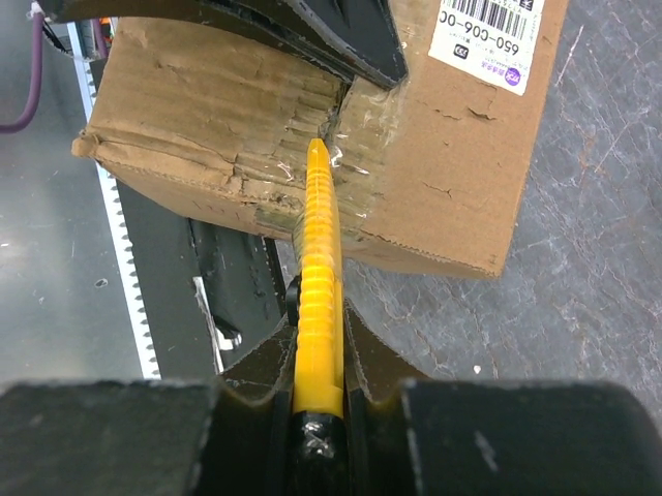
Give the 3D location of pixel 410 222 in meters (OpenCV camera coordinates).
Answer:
(0.035, -0.011, 0.176)

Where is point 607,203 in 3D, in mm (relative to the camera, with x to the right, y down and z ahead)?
(262, -43, 376)

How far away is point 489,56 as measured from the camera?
18.1cm

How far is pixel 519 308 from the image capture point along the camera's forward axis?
367 mm

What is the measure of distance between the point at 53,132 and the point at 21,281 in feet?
0.439

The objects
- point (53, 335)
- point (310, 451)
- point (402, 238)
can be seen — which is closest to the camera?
point (310, 451)

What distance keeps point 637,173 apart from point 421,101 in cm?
32.6

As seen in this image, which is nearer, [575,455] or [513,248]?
[575,455]

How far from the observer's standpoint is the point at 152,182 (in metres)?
0.171

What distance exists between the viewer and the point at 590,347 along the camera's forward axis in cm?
36.8

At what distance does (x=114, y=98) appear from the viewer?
5.99 inches

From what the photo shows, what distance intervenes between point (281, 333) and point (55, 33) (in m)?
0.408

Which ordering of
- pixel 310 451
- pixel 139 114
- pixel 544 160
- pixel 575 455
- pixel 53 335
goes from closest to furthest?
pixel 575 455
pixel 310 451
pixel 139 114
pixel 53 335
pixel 544 160

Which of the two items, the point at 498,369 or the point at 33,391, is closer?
the point at 33,391

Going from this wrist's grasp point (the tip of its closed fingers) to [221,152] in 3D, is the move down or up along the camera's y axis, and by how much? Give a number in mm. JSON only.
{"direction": "up", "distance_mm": 58}

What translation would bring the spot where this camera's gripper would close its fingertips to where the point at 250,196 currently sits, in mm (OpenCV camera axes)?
(-29, -41, 10)

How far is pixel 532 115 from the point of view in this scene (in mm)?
184

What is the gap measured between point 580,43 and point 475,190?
12.60 inches

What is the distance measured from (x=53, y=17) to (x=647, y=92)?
47.8cm

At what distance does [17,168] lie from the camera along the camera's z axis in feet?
1.156

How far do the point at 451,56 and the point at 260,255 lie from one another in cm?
23.2

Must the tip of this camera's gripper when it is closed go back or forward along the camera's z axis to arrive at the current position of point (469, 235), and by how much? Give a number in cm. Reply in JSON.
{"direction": "forward", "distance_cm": 3.3}

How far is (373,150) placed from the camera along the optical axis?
0.168m

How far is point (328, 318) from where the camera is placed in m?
0.089

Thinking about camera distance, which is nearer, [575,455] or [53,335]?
[575,455]

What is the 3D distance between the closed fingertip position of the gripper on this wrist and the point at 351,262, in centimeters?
21.4

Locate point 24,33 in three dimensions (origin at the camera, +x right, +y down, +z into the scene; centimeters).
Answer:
(-27.4, -19.4, 36.0)
